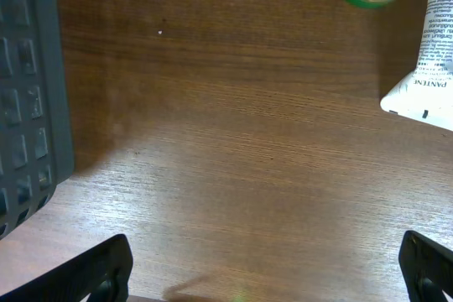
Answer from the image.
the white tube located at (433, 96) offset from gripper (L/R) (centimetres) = right 12.6
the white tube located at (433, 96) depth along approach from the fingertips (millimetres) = 131
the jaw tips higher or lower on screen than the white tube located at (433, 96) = lower
